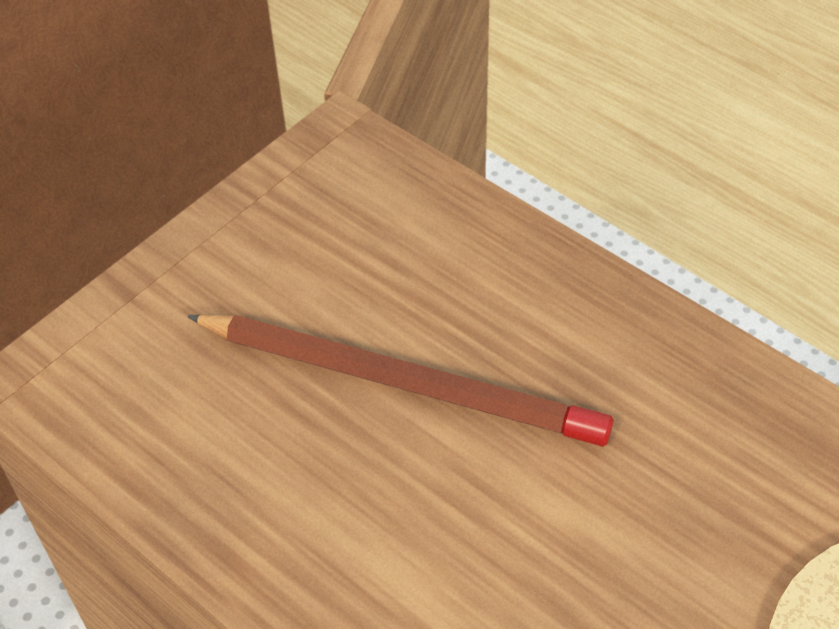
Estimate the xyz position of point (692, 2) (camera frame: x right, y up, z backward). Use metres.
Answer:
(0.430, 0.491, -2.053)

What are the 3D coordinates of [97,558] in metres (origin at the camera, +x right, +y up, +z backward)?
(-0.111, -0.084, -0.450)

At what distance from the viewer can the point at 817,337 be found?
1.641 metres

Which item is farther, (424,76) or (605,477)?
(424,76)

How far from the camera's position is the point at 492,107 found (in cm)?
191.6

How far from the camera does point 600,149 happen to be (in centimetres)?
185.7

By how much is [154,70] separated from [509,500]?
2.203ft

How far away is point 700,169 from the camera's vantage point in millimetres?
1828

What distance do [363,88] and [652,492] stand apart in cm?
21.3

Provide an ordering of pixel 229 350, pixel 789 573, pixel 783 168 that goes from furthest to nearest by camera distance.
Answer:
pixel 783 168 > pixel 229 350 > pixel 789 573

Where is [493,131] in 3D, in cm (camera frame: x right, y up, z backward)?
(10.7, 26.5, -188.5)

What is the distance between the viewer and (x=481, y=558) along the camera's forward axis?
15.46 inches

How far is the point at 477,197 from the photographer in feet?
1.591

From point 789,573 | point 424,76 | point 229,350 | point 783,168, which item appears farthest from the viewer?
point 783,168

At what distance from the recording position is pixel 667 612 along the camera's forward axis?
380 millimetres

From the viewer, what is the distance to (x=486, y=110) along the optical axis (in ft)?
2.654

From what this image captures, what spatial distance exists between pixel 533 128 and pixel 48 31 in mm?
1084

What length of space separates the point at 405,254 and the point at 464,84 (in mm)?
281

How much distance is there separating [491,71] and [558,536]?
64.11 inches

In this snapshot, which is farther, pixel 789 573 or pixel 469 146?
pixel 469 146

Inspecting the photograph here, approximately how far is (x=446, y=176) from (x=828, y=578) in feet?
0.665

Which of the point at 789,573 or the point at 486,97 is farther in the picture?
the point at 486,97

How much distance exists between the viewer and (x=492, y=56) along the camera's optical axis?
1.987 meters
